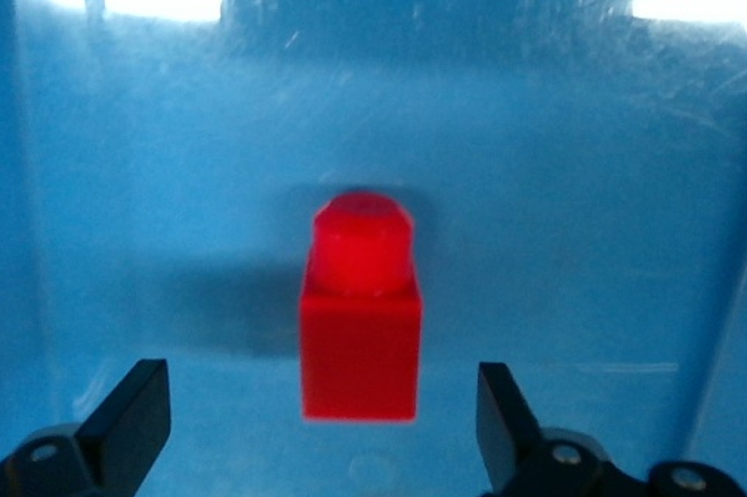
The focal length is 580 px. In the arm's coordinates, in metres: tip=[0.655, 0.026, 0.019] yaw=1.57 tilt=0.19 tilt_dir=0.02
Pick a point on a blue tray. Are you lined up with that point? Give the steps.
Blue tray: at (102, 193)
Spot straight below the gripper: (322, 400)
Error right in the picture: about -0.061 m
Error up in the picture: about 0.059 m
Picture right, in the arm's axes = (cos(yaw), sin(yaw)) = (cos(1.57), sin(1.57)) = (0.001, 1.000)
Picture up, in the arm's axes = (-sin(yaw), cos(yaw)) = (-1.000, 0.001)
Move = error right * picture right + error up * picture up = -0.061 * (0.001, 1.000) + 0.059 * (-1.000, 0.001) = (-0.059, -0.061) m
Goal = tip + move = (0.655, 0.026) + (-0.059, -0.061) = (0.596, -0.035) m
Length of the move = sqrt((-0.059)^2 + (-0.061)^2) = 0.085 m
Lined up (within 0.02 m)? 0.085 >= 0.02, so no
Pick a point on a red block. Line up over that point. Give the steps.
Red block: at (360, 326)
Spot straight below the gripper: (322, 400)
Error right in the picture: about 0.012 m
Error up in the picture: about 0.032 m
Picture right, in the arm's axes = (cos(yaw), sin(yaw)) = (cos(1.57), sin(1.57)) = (0.001, 1.000)
Picture up, in the arm's axes = (-sin(yaw), cos(yaw)) = (-1.000, 0.001)
Move = error right * picture right + error up * picture up = 0.012 * (0.001, 1.000) + 0.032 * (-1.000, 0.001) = (-0.032, 0.012) m
Goal = tip + move = (0.655, 0.026) + (-0.032, 0.012) = (0.623, 0.038) m
Length of the move = sqrt((-0.032)^2 + 0.012^2) = 0.034 m
Lined up before moving (within 0.02 m)? 0.034 >= 0.02, so no
